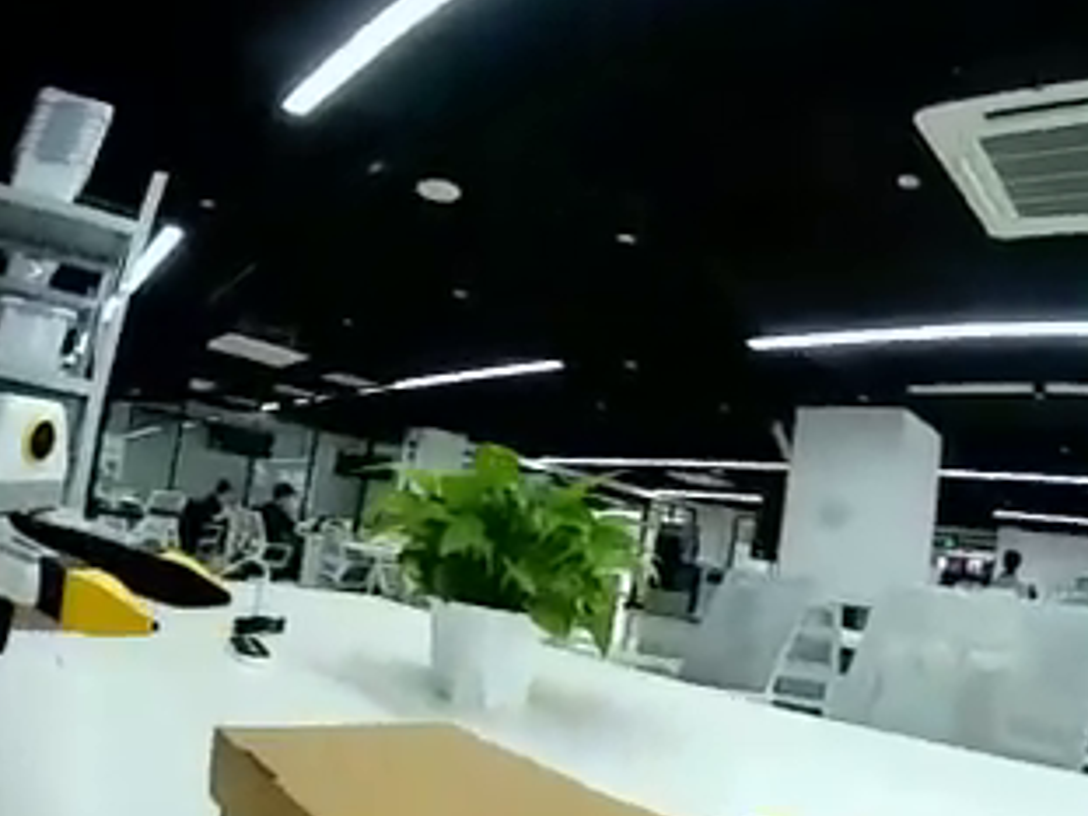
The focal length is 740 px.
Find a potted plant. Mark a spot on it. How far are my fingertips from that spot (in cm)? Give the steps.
Where the fingertips would meet: pixel (584, 810), depth ≈ 12.8 cm
Potted plant: pixel (512, 551), depth ≈ 89.9 cm
Forward = object depth − fingertip depth = 89.9 − 12.8 = 77.1 cm
Right of the fingertips ≈ -2.4 cm
Down from the fingertips ≈ -0.4 cm
Distance = √(forward² + right² + down²) = √(77.1² + (-2.4)² + (-0.4)²) = 77.1 cm
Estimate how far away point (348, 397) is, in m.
5.455
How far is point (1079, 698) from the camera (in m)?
0.862
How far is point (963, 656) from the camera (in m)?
1.034
